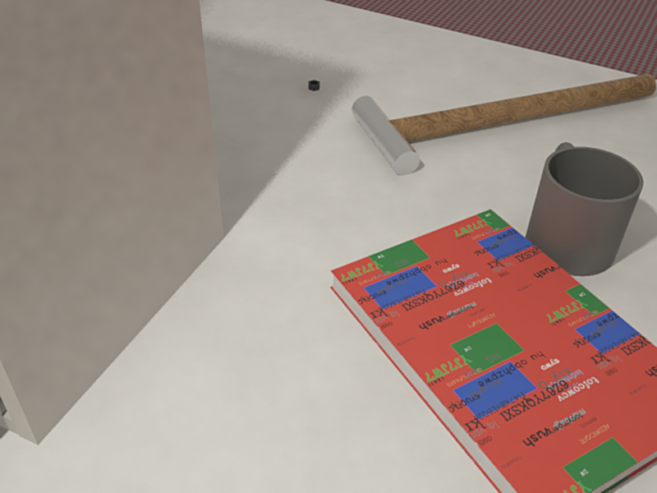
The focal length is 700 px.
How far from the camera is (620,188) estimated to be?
0.576 m

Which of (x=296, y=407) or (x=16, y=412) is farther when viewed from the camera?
(x=296, y=407)

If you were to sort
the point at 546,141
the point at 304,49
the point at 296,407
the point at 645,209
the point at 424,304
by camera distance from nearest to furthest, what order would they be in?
1. the point at 296,407
2. the point at 424,304
3. the point at 645,209
4. the point at 546,141
5. the point at 304,49

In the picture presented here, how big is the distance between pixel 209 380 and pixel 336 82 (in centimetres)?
44.0

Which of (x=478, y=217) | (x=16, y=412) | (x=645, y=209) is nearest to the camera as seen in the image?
(x=16, y=412)

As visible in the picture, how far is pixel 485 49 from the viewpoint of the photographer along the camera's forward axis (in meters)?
0.883

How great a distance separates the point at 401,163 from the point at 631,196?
0.698ft

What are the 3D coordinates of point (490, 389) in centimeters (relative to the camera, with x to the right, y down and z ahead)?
(10.6, 9.4, 46.2)

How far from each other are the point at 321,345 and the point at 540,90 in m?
0.459

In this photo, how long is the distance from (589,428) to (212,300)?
283mm

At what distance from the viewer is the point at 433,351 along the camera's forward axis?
19.12 inches

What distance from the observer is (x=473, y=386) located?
0.463 meters

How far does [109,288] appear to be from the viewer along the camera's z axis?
1.532 ft

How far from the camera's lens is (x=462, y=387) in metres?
0.463

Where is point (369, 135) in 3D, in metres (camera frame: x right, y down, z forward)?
(0.042, -0.112, 0.707)

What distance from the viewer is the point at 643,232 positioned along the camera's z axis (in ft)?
2.025

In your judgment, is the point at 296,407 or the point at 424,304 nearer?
the point at 296,407

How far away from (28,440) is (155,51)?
0.847 feet

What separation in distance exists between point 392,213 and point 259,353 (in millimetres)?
196

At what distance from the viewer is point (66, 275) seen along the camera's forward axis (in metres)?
0.422

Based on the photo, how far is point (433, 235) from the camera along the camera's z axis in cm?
57.9

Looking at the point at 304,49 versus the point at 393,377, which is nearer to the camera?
the point at 393,377

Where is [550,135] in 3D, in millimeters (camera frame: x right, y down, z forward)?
(232, -116, 734)
